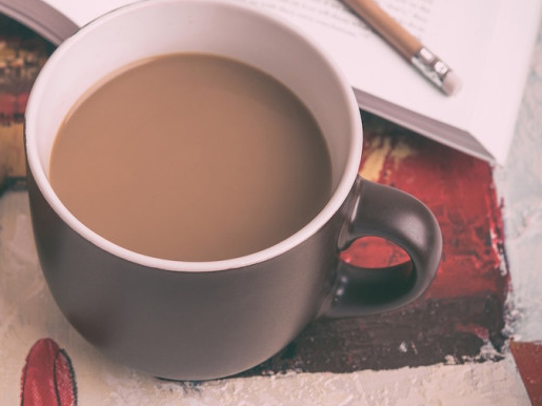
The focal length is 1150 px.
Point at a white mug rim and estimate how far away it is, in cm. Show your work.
Position in the image: (179, 264)
Edge pixels: (27, 128), (356, 173)
Size in pixels = sqrt((356 - 27)**2 + (173 - 128)**2) = 332 px
Physical size ~ 8.8 cm
Distance from the camera = focal length * physical size / size in pixels = 1150 * 8.8 / 332 = 30.5 cm
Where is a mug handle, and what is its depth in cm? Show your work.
Position in the image: (395, 229)
Edge pixels: (365, 313), (403, 191)
Size in pixels = sqrt((403 - 365)**2 + (313 - 191)**2) = 128 px
Physical size ~ 3.6 cm
Distance from the camera = focal length * physical size / size in pixels = 1150 * 3.6 / 128 = 32.3 cm
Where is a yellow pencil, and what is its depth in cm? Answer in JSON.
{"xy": [368, 9], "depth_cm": 41.2}
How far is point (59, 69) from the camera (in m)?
0.332
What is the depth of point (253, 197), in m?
0.330
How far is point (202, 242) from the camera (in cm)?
31.8
